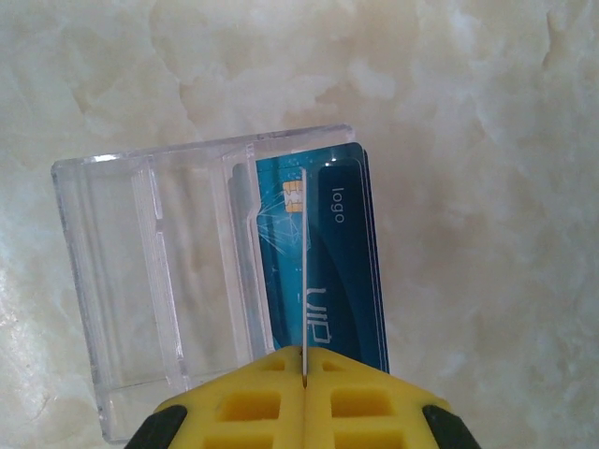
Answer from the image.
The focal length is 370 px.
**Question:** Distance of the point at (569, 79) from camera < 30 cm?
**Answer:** Yep.

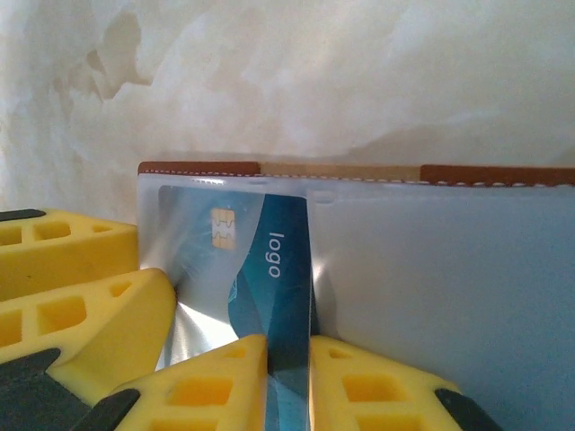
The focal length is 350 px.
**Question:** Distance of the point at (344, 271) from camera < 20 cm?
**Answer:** Yep.

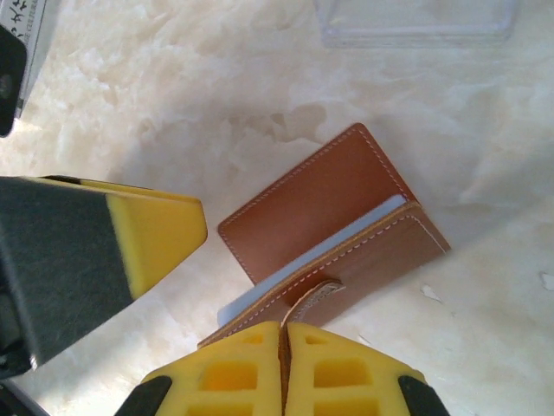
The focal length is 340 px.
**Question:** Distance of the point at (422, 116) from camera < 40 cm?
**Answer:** Yep.

